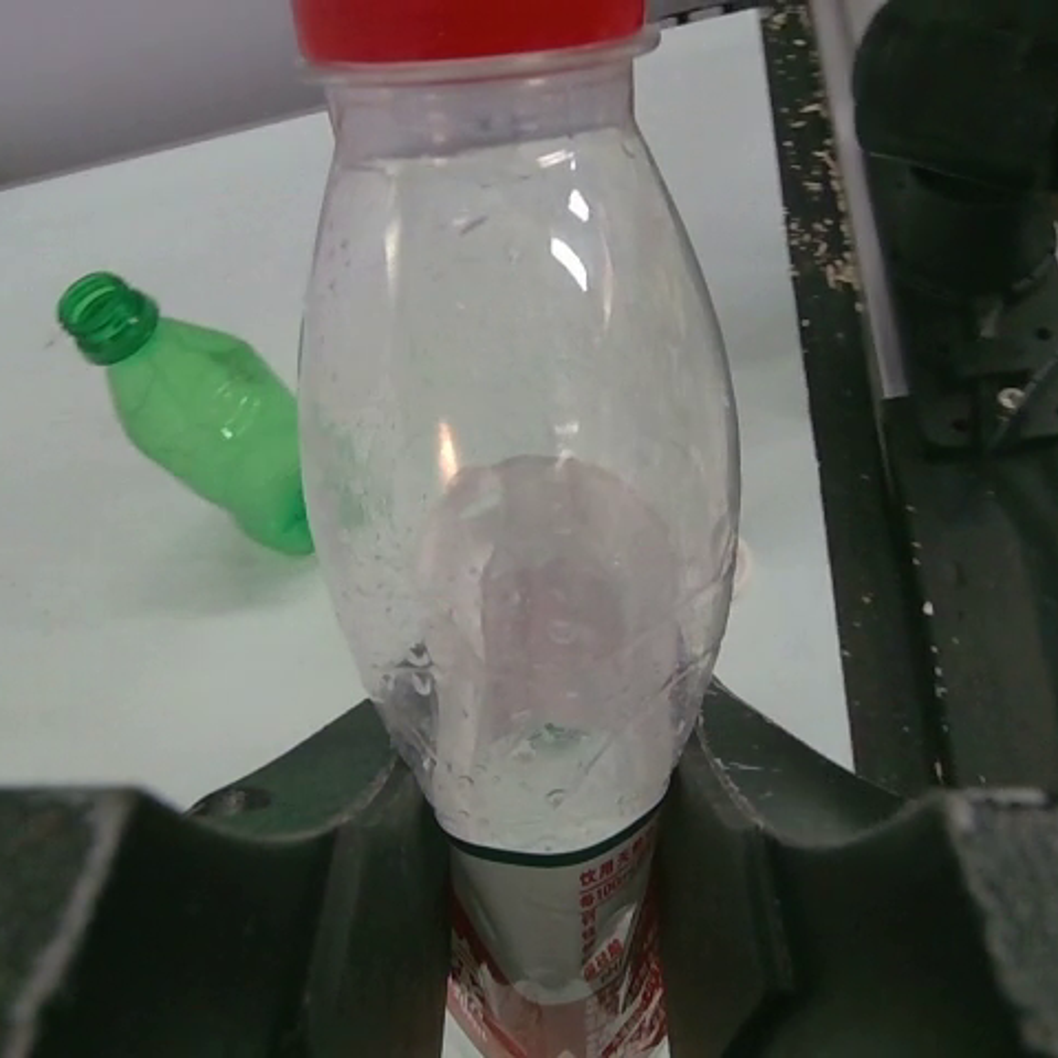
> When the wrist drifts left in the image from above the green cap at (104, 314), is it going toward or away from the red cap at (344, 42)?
away from
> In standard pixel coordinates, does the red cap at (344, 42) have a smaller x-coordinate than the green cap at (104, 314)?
no
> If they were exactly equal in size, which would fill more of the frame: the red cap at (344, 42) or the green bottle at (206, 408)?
the red cap
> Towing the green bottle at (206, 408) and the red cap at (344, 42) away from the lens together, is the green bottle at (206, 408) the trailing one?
no
